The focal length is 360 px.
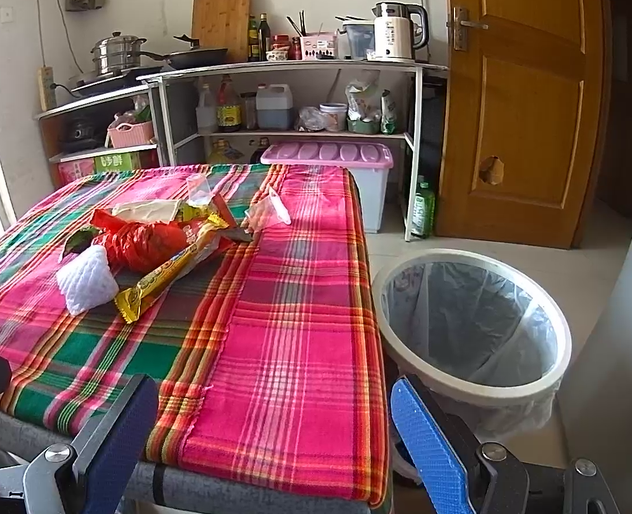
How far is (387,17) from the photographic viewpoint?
1048mm

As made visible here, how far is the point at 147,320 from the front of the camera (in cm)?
27.4

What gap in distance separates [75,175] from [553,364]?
196.2 centimetres

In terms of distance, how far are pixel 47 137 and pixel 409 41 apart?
1689 millimetres

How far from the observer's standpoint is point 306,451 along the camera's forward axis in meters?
0.178

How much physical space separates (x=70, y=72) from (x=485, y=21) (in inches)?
78.66

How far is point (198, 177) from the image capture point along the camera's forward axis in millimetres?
606

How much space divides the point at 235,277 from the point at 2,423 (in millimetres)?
249

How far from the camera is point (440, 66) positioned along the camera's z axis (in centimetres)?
110.2

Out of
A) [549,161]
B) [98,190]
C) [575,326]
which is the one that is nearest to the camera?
[98,190]

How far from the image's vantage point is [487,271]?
446mm

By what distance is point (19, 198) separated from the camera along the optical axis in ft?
4.096

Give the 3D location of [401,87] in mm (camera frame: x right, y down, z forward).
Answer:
(421, -804, 1522)

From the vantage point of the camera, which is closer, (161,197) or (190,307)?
(190,307)

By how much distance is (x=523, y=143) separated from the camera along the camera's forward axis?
1.269 metres

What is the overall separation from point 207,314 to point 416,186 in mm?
1217

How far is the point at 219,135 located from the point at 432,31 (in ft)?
3.818

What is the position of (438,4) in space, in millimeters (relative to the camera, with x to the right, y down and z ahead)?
(622, -1213, 1320)

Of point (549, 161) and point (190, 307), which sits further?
point (549, 161)

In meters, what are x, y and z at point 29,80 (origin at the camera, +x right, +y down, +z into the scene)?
(-1.302, -0.891, 1.120)

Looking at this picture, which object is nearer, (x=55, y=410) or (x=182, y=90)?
(x=55, y=410)

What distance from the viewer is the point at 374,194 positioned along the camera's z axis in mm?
1424

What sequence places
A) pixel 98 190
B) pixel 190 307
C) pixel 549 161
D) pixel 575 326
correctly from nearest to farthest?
pixel 190 307
pixel 98 190
pixel 575 326
pixel 549 161
